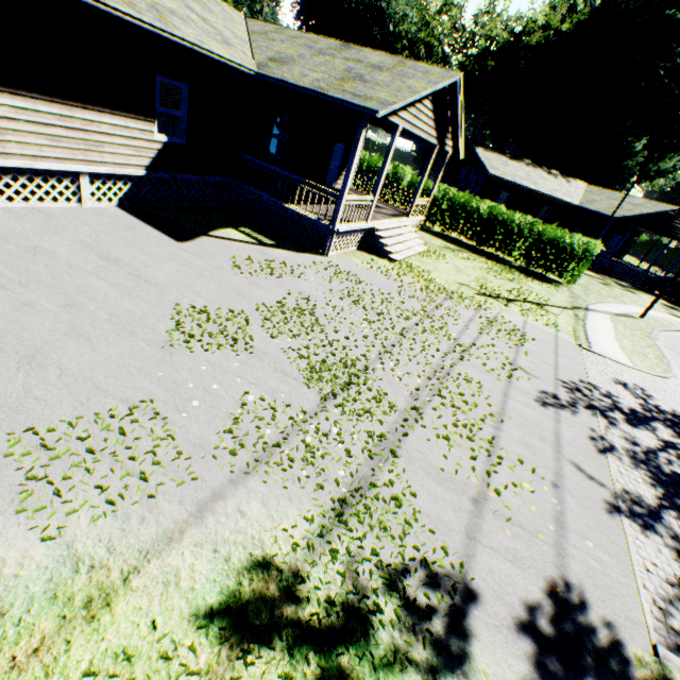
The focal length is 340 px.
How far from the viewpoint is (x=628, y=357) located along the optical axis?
12.2 meters

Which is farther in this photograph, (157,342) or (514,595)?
(157,342)

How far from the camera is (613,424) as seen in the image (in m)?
7.94

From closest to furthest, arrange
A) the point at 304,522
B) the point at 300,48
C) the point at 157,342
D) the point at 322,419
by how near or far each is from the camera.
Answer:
the point at 304,522 < the point at 322,419 < the point at 157,342 < the point at 300,48

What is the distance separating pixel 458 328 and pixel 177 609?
9028 mm

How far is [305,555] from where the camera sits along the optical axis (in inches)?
142

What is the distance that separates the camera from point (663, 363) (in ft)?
42.1

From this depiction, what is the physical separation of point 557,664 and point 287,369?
16.3 ft

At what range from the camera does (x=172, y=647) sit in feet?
8.96

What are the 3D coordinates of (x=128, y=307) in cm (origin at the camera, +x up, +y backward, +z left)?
(59, -623, 388)

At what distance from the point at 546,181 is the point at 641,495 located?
3576cm

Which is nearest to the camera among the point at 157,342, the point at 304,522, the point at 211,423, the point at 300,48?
the point at 304,522

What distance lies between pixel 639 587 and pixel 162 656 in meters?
5.67

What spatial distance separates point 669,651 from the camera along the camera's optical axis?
3.88 m

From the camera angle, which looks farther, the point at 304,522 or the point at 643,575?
the point at 643,575

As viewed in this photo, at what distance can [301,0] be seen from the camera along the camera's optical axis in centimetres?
4825

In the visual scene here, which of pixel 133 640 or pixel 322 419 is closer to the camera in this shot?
pixel 133 640

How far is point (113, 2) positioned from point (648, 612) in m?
13.6

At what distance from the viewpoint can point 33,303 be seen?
18.3ft

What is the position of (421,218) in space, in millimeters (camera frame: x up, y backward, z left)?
(6776, -18938, -4527)

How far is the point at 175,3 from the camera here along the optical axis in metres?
9.89

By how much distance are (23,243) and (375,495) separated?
331 inches

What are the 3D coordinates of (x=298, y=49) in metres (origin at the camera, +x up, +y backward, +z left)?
(10.74, -12.56, 1.55)
